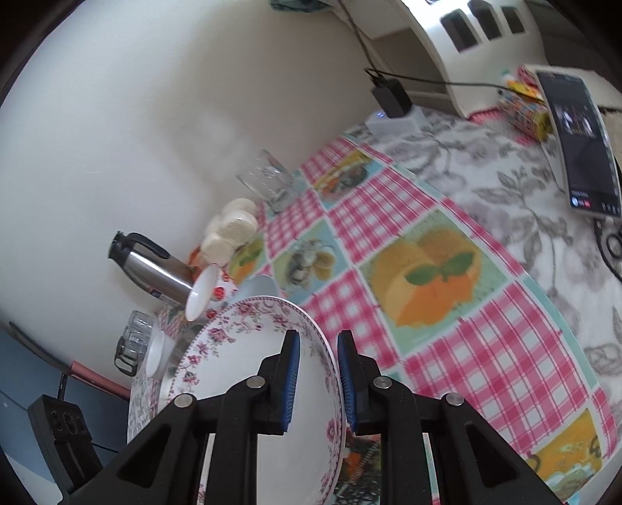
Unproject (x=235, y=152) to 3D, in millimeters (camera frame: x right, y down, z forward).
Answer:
(-201, -307, 523)

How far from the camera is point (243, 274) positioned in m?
0.440

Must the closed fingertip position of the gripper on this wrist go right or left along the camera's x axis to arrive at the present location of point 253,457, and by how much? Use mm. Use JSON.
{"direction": "left", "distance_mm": 18}

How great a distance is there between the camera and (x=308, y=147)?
55.4cm

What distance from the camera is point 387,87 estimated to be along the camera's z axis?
0.284 meters

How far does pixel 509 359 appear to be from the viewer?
0.426ft

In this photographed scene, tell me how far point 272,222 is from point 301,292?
0.704 feet

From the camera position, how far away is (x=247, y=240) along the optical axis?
1.641ft

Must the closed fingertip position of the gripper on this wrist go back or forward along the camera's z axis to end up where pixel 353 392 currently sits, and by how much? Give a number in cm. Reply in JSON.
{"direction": "back", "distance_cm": 5.6}

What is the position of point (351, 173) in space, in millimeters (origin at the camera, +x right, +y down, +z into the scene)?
(63, -173, 382)

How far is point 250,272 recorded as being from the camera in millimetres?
429

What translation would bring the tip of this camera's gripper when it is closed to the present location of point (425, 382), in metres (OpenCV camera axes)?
(0.089, 0.053, 0.038)

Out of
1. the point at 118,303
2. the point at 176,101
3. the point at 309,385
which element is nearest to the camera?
the point at 309,385

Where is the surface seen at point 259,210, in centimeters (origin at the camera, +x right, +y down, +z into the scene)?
(-13.5, -15.5, 56.0)

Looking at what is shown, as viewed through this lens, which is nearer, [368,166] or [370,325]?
[370,325]

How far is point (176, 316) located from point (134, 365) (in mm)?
358

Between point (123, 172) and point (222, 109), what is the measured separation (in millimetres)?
322

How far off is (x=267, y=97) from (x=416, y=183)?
423 millimetres

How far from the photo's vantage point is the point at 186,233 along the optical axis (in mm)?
633

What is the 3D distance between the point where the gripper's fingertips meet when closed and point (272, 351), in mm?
67

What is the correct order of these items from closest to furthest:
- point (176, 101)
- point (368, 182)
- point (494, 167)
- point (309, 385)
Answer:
1. point (309, 385)
2. point (494, 167)
3. point (368, 182)
4. point (176, 101)

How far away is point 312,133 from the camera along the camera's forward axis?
53.0 centimetres

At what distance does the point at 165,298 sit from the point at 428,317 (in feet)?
2.035

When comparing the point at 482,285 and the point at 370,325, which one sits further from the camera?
the point at 370,325

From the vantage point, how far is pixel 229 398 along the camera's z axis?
67 mm

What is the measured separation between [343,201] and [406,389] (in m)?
0.323
